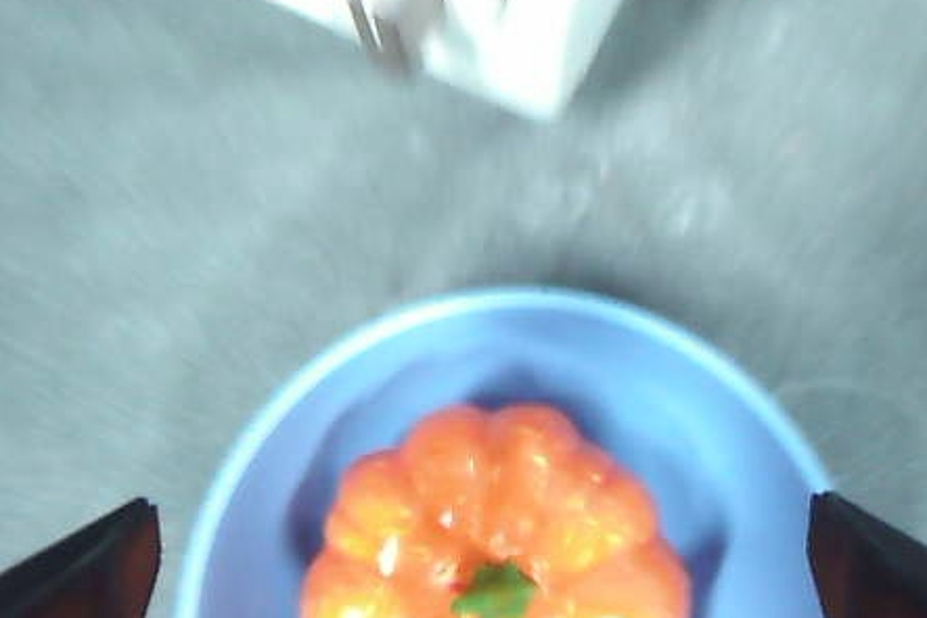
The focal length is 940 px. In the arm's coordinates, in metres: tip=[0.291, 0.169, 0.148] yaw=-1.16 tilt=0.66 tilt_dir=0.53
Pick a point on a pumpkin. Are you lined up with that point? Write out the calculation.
Pumpkin: at (499, 606)
Spot straight below the gripper: (514, 543)
Gap right in the picture ≈ -0.003 m
Gap up in the picture ≈ -0.012 m
Picture right, in the arm's axes = (cos(yaw), sin(yaw)) = (cos(-1.16), sin(-1.16)) = (0.399, -0.917)
Picture up, in the arm's axes = (-sin(yaw), cos(yaw)) = (0.917, 0.399)
Move = gap right × picture right + gap up × picture up = -0.003 × (0.399, -0.917) + (-0.012) × (0.917, 0.399) = (-0.012, -0.002) m
New position = tip + move = (0.291, 0.169) + (-0.012, -0.002) = (0.279, 0.167) m
Distance to move = √((-0.012)² + (-0.002)²) = 0.012 m
Lined up (within 0.02 m)? 0.012 < 0.02, so yes
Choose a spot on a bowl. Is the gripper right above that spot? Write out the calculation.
Bowl: at (268, 472)
Spot straight below the gripper: (514, 543)
Gap right in the picture ≈ -0.054 m
Gap up in the picture ≈ 0.015 m
Picture right, in the arm's axes = (cos(yaw), sin(yaw)) = (cos(-1.16), sin(-1.16)) = (0.399, -0.917)
Picture up, in the arm's axes = (-sin(yaw), cos(yaw)) = (0.917, 0.399)
Move = gap right × picture right + gap up × picture up = -0.054 × (0.399, -0.917) + 0.015 × (0.917, 0.399) = (-0.008, 0.056) m
New position = tip + move = (0.291, 0.169) + (-0.008, 0.056) = (0.283, 0.225) m
Distance to move = √((-0.008)² + 0.056²) = 0.057 m
Lined up (within 0.02 m)? 0.057 ≥ 0.02, so no
